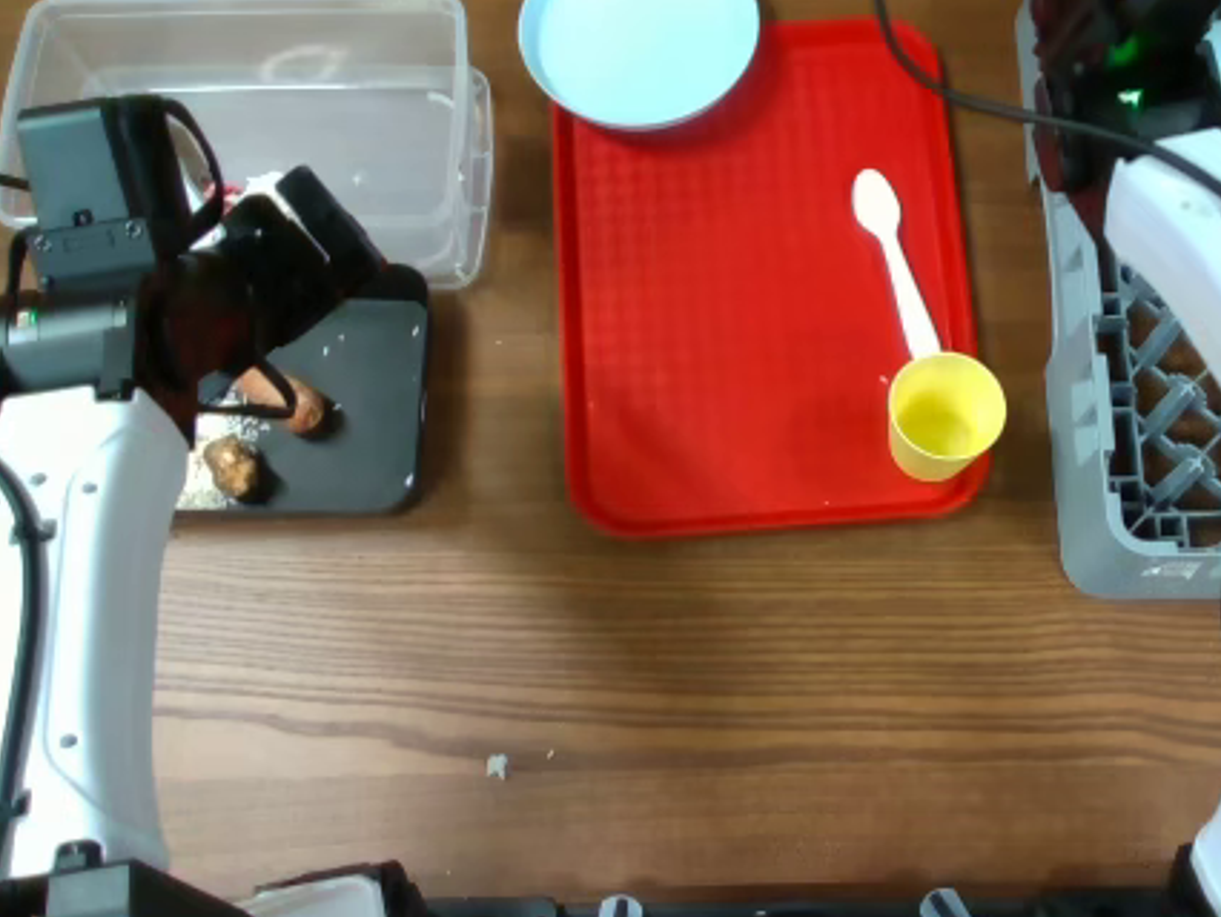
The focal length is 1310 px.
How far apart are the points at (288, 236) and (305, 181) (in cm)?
3.7
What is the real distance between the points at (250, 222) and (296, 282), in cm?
3.7
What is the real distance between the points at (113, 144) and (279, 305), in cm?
14.0
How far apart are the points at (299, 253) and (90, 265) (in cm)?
13.1
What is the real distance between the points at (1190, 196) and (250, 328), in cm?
44.1
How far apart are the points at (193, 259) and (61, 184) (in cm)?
8.5
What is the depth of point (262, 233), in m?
0.66
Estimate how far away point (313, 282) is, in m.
0.67
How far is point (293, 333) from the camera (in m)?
0.67
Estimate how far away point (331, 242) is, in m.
0.68
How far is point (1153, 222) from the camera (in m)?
0.59
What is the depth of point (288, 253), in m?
0.66
